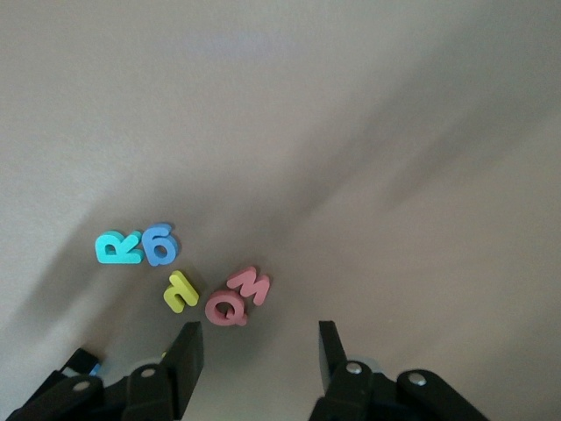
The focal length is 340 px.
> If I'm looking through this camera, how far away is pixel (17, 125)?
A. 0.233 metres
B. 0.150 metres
A
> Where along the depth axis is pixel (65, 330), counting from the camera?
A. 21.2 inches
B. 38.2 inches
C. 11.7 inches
C
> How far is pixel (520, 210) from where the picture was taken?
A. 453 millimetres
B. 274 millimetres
B
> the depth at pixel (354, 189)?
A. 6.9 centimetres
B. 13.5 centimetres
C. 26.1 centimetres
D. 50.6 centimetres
C
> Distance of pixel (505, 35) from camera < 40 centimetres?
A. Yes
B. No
A
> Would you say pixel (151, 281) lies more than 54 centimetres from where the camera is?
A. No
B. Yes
A
